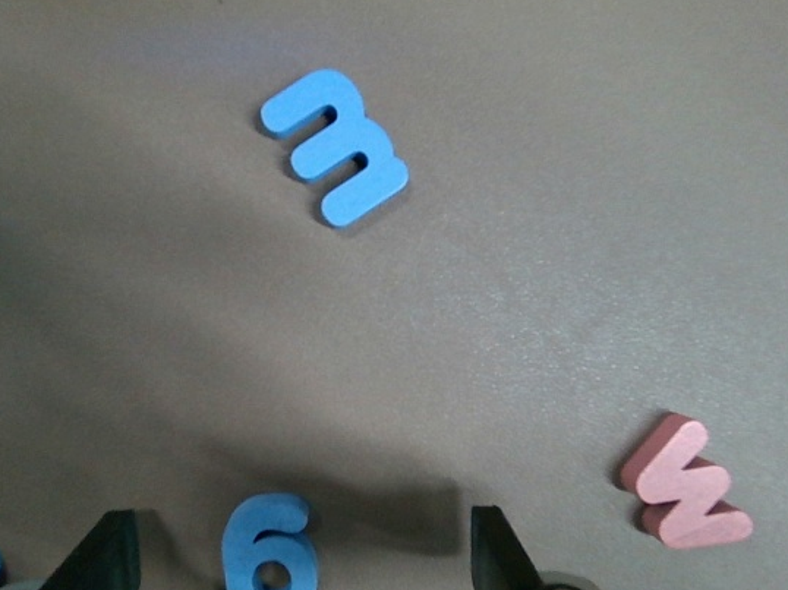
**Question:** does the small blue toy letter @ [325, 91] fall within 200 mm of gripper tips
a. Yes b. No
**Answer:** a

